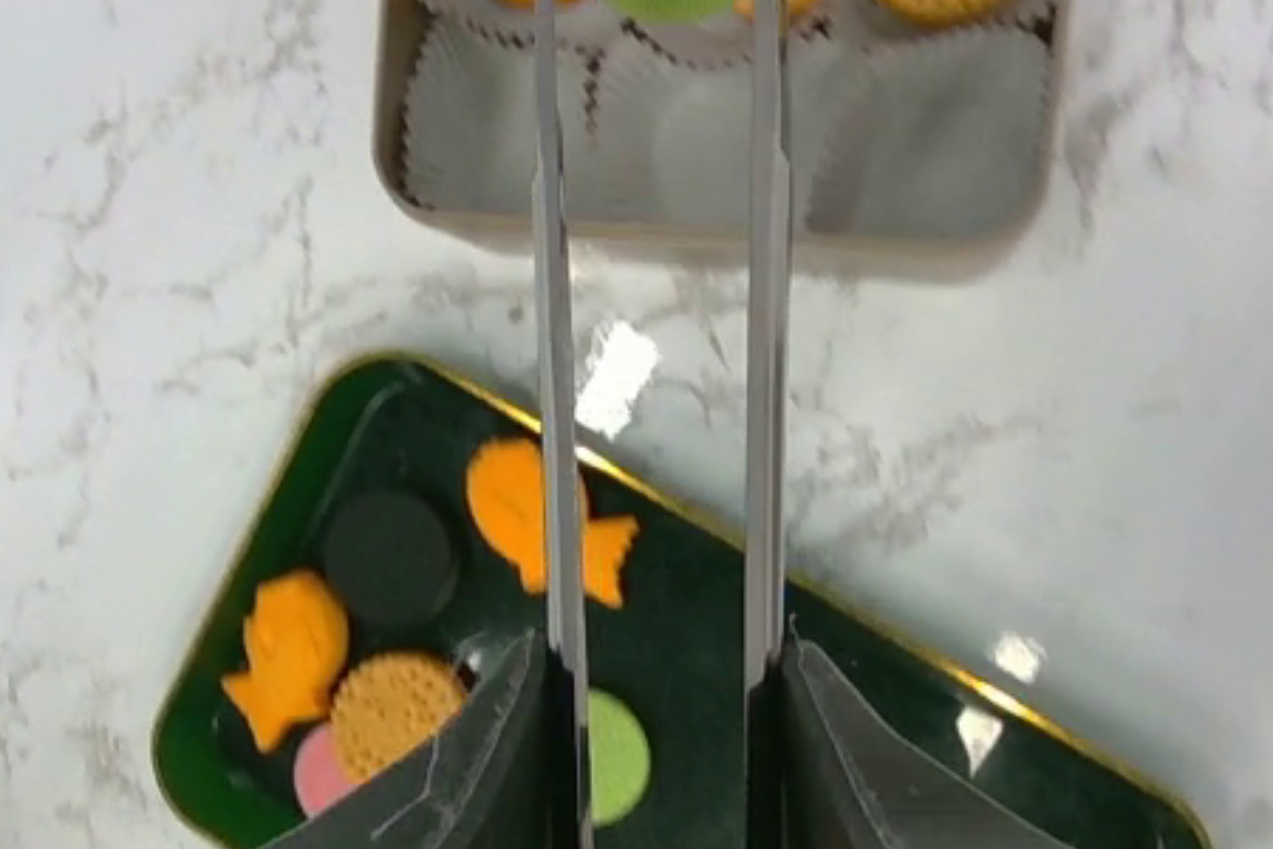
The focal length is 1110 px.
Question: To slide the dark green tray at (394, 425) toward the centre of the photo, which side of it should you push on, left or right? Answer in JSON.
Answer: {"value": "left"}

Question: Would the black disc at (388, 547) sit on the left once the photo is rotated through 180 degrees? Answer in JSON.
Answer: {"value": "no"}

